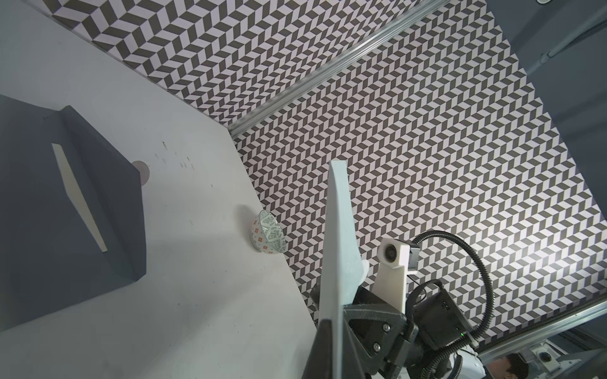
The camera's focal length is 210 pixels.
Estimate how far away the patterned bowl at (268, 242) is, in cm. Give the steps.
Real size: about 11.1 cm
Opposite edges: (261, 211), (271, 253)
Size in the image = sqrt((271 - 261)^2 + (253 - 211)^2) = 43 px
Depth = focal length * real size / size in the image = 210 * 11.1 / 43 = 54.2 cm
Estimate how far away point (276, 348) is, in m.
0.456
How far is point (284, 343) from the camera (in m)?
0.490
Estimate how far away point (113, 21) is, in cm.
37.0
